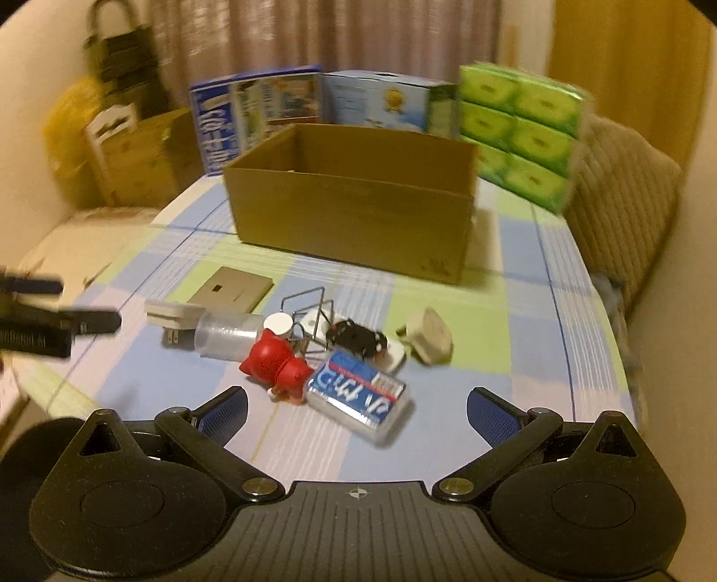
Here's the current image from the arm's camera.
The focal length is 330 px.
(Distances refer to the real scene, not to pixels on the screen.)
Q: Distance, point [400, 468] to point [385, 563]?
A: Roughly 247 millimetres
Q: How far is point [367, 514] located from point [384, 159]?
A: Roughly 571 millimetres
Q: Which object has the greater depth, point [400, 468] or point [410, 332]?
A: Point [410, 332]
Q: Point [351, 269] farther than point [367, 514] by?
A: Roughly 401 millimetres
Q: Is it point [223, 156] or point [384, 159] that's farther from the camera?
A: Point [223, 156]
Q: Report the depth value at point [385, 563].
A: Roughly 39 millimetres
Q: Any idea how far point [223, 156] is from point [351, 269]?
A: Roughly 458 millimetres
